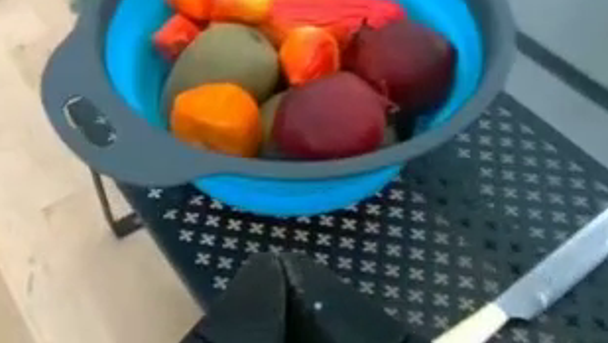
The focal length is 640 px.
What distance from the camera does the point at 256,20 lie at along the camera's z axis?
32.0cm

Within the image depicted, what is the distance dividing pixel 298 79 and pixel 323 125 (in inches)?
2.21

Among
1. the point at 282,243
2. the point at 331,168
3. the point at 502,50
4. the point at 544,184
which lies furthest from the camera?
the point at 544,184

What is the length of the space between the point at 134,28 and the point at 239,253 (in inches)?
5.06

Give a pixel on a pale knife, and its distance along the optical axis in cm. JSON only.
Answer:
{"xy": [547, 284], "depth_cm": 31.0}

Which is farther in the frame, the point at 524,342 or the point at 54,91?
the point at 524,342

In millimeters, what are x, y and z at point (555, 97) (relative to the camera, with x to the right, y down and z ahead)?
(670, -200, 1833)

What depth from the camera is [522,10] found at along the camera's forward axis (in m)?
2.061

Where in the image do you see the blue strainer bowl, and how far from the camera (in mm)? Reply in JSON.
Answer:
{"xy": [132, 46], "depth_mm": 322}

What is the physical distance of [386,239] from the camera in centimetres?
32.4

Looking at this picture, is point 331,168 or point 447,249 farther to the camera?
point 447,249

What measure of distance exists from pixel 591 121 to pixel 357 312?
1.855 metres

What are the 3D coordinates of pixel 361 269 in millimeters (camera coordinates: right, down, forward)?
(26, 47, 314)

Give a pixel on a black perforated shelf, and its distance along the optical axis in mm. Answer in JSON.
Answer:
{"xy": [408, 255], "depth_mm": 320}

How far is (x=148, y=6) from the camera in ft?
1.093

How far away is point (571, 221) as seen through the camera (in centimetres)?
33.7

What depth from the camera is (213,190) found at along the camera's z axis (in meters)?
0.307

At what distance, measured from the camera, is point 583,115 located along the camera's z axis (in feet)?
5.888

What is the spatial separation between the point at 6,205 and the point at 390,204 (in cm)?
31.8

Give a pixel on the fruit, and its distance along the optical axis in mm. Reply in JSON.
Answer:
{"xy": [290, 60], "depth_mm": 311}

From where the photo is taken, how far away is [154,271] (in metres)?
0.458
